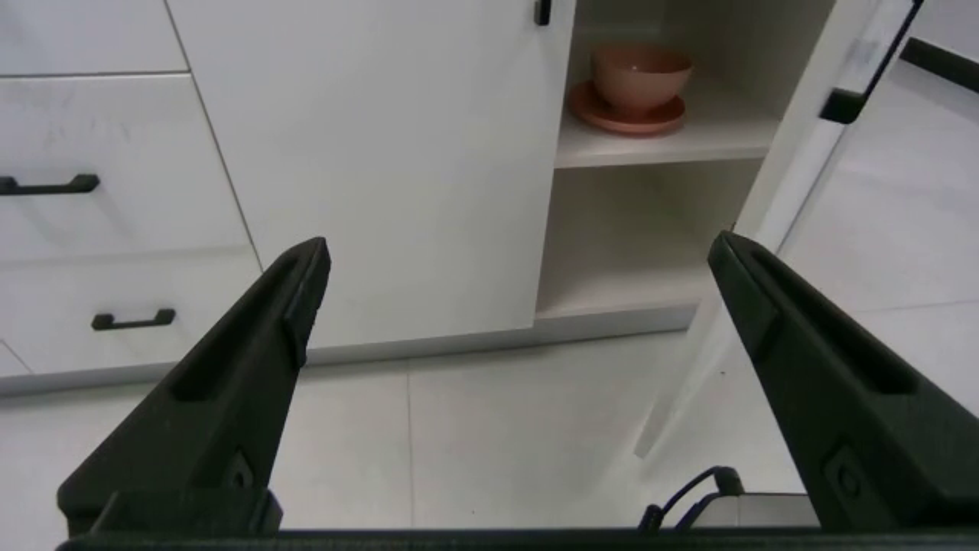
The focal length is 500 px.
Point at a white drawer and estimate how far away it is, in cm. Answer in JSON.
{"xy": [55, 296], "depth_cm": 65.1}
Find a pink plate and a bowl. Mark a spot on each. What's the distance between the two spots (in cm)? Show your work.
Pink plate: at (653, 123), depth ≈ 69.5 cm
Bowl: at (653, 77), depth ≈ 67.2 cm
Difference across the image ≈ 5.5 cm
Depth difference = 69.5 - 67.2 = 2.3 cm
Total distance = √(difference across the image² + depth difference²) = √(5.5² + 2.3²) = 6.0 cm
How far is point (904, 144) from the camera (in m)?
1.588
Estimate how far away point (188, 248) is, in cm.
62.7
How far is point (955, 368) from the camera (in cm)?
95.1
